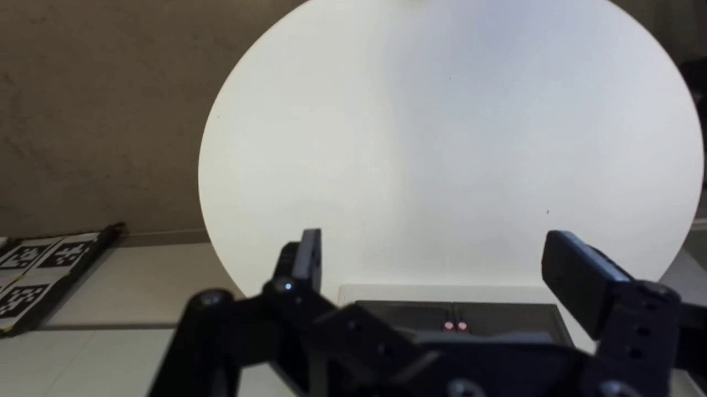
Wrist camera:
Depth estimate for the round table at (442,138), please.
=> approx. 70.5 centimeters
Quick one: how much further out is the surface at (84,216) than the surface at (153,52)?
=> approx. 44.1 centimeters
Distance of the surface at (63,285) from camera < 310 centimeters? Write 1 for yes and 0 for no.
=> 1
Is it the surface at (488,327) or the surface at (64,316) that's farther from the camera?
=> the surface at (64,316)
